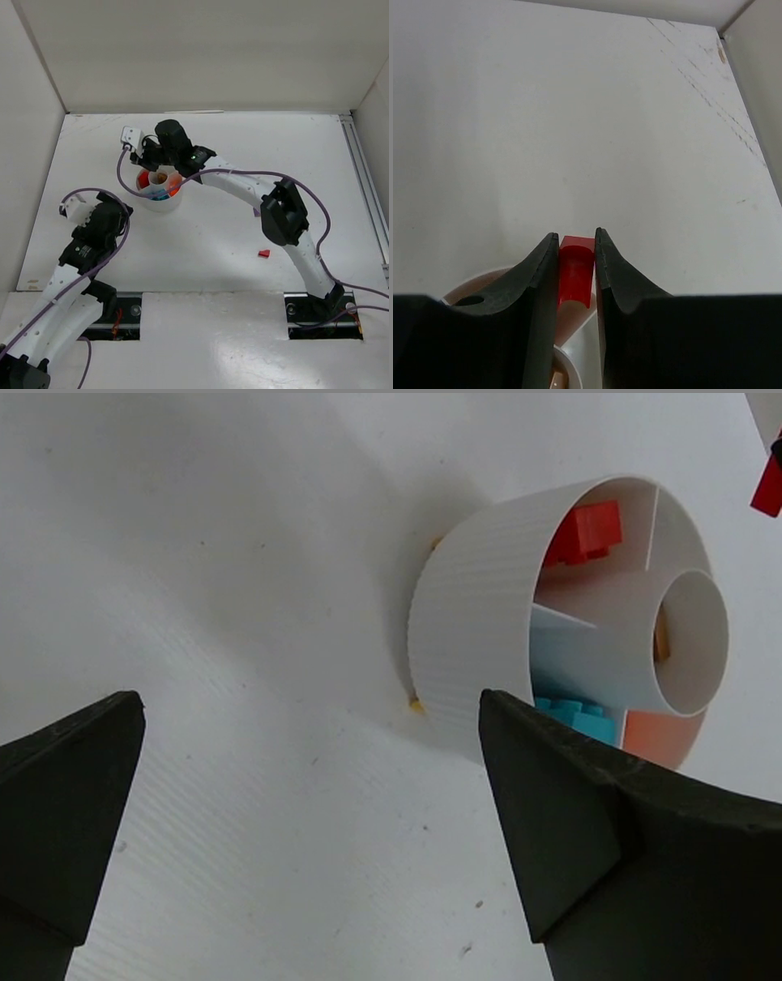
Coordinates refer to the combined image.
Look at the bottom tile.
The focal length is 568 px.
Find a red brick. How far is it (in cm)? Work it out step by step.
Position in the image: (582, 531)
Edge pixels: (577, 506), (586, 562)
Apparent span = √((586 - 577)² + (562 - 506)²) = 57 px
True span ≈ 2.5 cm
Distance from the camera = focal length × true span / apparent span = 568 × 2.5 / 57 = 24.9 cm
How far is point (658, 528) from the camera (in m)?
0.28
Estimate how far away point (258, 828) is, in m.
0.26
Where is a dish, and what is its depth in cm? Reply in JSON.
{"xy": [484, 626], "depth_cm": 23.2}
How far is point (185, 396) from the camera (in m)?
0.24
